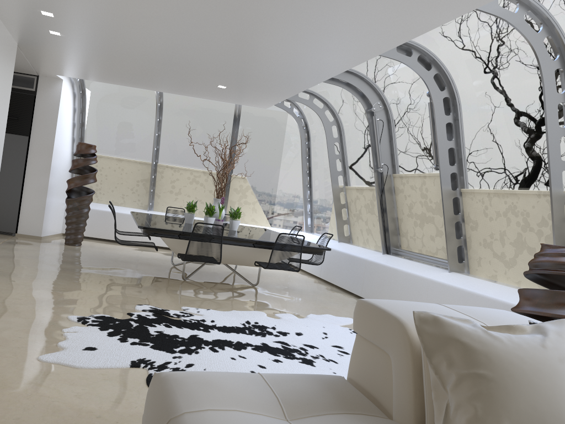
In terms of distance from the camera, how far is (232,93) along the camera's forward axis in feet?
25.7

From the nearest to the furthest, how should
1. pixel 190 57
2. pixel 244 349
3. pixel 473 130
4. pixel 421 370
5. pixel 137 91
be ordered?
pixel 421 370 → pixel 244 349 → pixel 473 130 → pixel 190 57 → pixel 137 91

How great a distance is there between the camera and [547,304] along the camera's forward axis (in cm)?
345

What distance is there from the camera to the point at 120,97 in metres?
9.69

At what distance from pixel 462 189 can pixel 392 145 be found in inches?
64.7

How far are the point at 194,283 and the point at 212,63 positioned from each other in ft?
9.62

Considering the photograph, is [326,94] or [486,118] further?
[326,94]

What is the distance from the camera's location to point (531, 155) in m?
4.87

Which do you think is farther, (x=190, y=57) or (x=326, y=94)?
(x=326, y=94)

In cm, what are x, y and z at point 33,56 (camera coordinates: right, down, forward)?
(-372, -232, 732)

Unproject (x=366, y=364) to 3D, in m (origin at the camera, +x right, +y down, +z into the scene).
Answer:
(0.38, 0.69, 2.21)

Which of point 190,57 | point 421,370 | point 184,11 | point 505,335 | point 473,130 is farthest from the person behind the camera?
point 190,57

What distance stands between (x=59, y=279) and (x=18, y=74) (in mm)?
4832

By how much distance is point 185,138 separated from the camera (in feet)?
33.0

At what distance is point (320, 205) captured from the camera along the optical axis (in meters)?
10.1

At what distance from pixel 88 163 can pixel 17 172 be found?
135 centimetres

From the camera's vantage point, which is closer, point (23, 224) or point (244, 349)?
point (244, 349)

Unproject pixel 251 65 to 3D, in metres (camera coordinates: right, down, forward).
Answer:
(-0.38, -1.82, 6.09)

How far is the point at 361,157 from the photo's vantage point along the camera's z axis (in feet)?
26.8

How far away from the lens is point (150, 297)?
5462 millimetres

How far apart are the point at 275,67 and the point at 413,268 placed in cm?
310

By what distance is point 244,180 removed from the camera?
10.3 metres

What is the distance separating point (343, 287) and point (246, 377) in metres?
5.91
